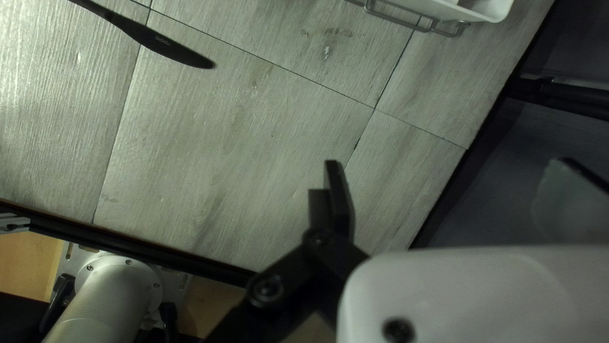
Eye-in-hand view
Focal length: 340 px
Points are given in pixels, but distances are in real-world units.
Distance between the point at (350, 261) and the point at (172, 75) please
~40.1 cm

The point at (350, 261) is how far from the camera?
~9.8 cm

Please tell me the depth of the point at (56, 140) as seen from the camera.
~44.2 cm

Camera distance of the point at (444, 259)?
~8.1 cm

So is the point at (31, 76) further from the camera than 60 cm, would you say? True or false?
false

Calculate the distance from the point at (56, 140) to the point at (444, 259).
~50.6 cm

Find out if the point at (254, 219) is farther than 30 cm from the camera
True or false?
true

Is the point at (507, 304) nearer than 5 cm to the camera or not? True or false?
false

